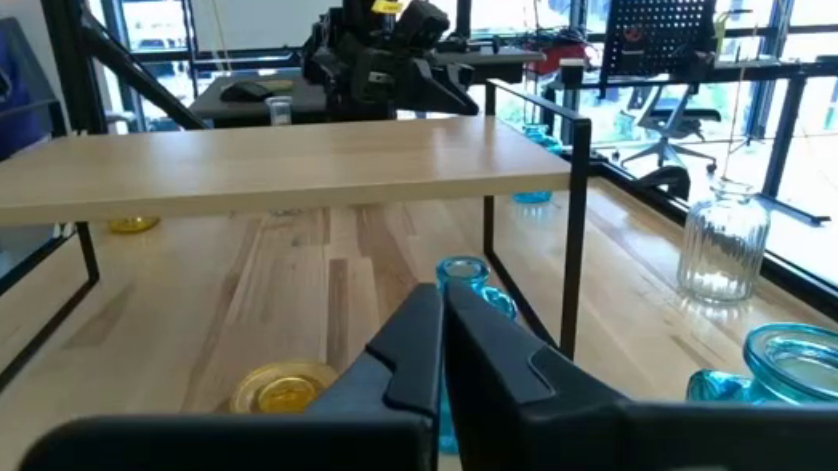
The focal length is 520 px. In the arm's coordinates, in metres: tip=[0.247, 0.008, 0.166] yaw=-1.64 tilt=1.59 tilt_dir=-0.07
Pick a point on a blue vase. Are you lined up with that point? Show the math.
Blue vase: at (814, 366)
Spot straight below the gripper: below the image
Error right in the image ≈ 0.139 m
Error up in the image ≈ 0.060 m
Image right, in the arm's axes = (cos(yaw), sin(yaw)) = (cos(-1.64), sin(-1.64)) = (-0.069, -0.998)
Image up, in the arm's axes = (-sin(yaw), cos(yaw)) = (0.998, -0.069)
Move = error right × image right + error up × image up = 0.139 × (-0.069, -0.998) + 0.060 × (0.998, -0.069) = (0.050, -0.143) m
Goal = tip + move = (0.247, 0.008) + (0.050, -0.143) = (0.297, -0.135) m
Distance to move = √(0.050² + (-0.143)²) = 0.151 m
Lined up (within 0.02 m)? 0.151 ≥ 0.02, so no
